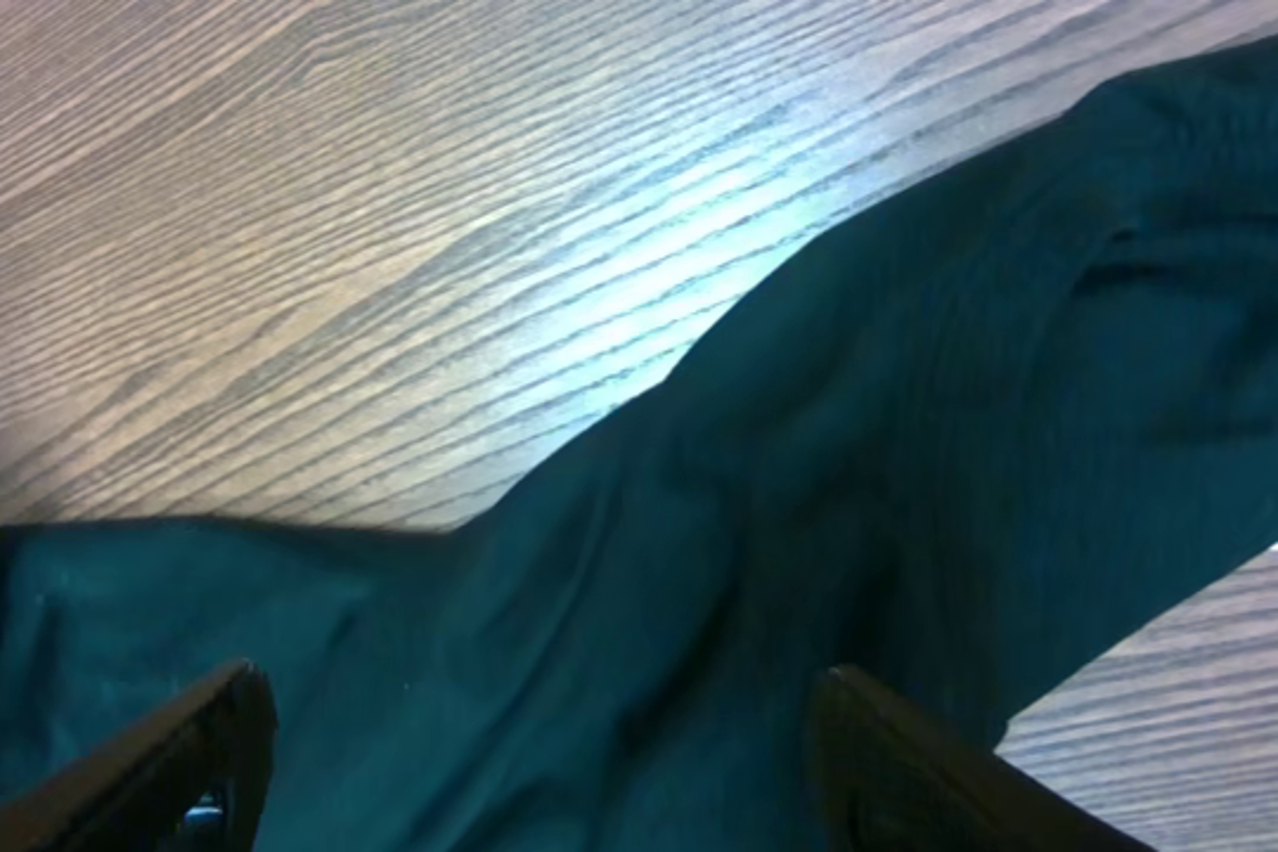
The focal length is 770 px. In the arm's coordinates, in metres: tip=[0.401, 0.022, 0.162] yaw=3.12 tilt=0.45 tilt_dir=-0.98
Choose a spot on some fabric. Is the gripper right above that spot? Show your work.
Fabric: at (957, 457)
Where the gripper would land: (673, 500)
Gap right in the image: about 0.084 m
Gap up in the image: about 0.016 m
Image right, in the arm's axes = (cos(yaw), sin(yaw)) = (cos(3.12), sin(3.12)) = (-1.000, 0.022)
Image up, in the arm's axes = (-sin(yaw), cos(yaw)) = (-0.022, -1.000)
Move = gap right * image right + gap up * image up = 0.084 * (-1.000, 0.022) + 0.016 * (-0.022, -1.000) = (-0.084, -0.014) m
Goal = tip + move = (0.401, 0.022) + (-0.084, -0.014) = (0.317, 0.008) m
Distance to move = sqrt((-0.084)^2 + (-0.014)^2) = 0.085 m
Lined up (within 0.02 m)? 0.085 >= 0.02, so no
